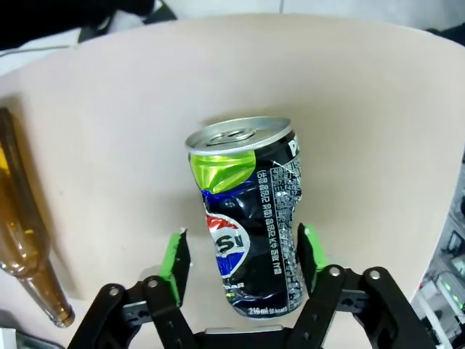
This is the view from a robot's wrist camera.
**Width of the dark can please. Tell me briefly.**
4.1 centimetres wide.

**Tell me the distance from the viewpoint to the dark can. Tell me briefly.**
Somewhere near 10.8 centimetres.

